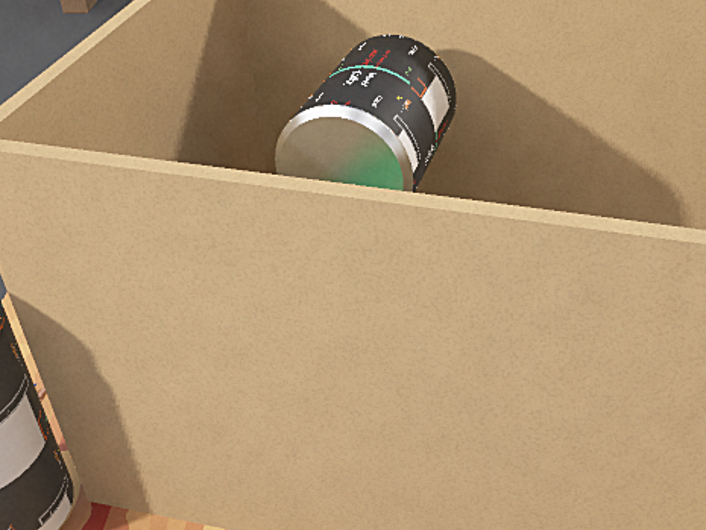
1. How far away does the can at (372, 117) sit from the point where this was shot? (in inches)
Approximately 17.2 inches
2. Which one is less deep in the scene, the spot at (649, 145) or the spot at (699, 378)?
The spot at (699, 378)
3. Which is closer to the camera if you compare the spot at (646, 298) and the spot at (703, 158)?
The spot at (646, 298)
4. The spot at (275, 82) and the spot at (510, 468): which one is nearer to the camera?
The spot at (510, 468)
